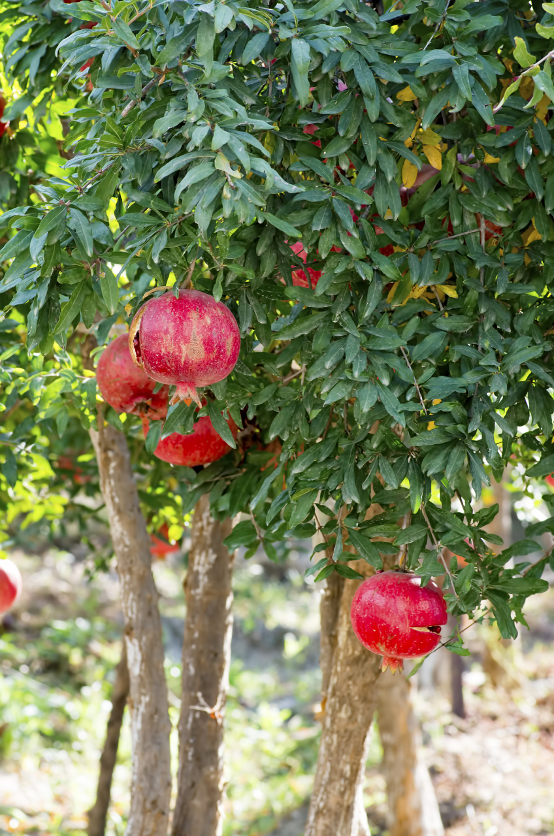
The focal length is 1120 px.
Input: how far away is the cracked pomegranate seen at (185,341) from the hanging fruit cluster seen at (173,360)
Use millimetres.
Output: 20 millimeters.
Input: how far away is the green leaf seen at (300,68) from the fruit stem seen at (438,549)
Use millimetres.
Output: 444 millimeters.
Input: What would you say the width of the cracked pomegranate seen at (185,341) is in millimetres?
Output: 93 millimeters.
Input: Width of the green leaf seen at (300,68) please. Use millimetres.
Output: 14 millimeters.
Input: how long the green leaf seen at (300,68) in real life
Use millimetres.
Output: 53 millimeters.
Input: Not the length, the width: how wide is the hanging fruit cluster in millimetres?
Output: 112 millimeters.
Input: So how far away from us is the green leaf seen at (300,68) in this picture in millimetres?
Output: 854 millimeters.
